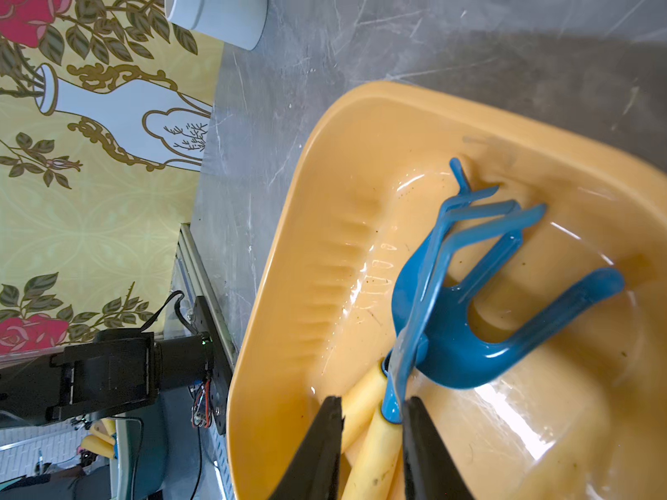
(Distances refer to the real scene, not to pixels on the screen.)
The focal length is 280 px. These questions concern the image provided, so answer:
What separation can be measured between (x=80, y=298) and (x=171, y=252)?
170 mm

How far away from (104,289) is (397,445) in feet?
2.230

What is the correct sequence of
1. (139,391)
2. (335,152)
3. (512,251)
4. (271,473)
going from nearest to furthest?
(512,251) < (335,152) < (271,473) < (139,391)

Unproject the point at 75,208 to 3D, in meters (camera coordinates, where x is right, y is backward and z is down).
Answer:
(-0.430, -0.529, -0.065)

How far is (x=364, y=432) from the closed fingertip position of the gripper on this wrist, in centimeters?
10.8

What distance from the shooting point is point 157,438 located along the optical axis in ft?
1.968

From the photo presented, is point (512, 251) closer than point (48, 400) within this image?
Yes

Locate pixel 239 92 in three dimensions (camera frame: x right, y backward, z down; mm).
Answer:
(-130, -419, -209)

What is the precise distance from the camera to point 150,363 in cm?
37.1

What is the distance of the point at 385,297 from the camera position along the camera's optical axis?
0.181m

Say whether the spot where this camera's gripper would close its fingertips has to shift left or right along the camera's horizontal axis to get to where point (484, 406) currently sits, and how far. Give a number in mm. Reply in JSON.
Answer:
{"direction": "right", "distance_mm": 62}

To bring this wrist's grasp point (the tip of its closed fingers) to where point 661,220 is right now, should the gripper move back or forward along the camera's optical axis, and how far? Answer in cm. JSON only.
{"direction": "back", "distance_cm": 4.7}

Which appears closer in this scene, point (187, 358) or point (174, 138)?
point (187, 358)

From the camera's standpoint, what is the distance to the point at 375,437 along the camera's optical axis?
149 millimetres

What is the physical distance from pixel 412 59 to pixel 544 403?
7.63 inches

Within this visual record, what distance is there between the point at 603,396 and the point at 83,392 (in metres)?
0.438

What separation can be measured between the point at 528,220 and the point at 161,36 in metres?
0.585

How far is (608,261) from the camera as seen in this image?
97 millimetres

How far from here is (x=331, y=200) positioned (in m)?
0.164

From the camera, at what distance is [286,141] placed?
0.302m

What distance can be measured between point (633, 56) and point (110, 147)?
2.094 ft

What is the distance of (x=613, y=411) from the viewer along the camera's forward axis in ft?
0.307

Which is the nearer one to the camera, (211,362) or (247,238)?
(247,238)

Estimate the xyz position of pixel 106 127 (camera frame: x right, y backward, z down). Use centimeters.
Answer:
(-35.7, -49.5, -18.2)

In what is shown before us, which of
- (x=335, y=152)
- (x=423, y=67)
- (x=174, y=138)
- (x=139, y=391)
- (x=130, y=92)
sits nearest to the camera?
(x=335, y=152)

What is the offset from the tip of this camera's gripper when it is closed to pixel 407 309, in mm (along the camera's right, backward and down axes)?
(30, -59, -20)

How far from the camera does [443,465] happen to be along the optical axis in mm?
63
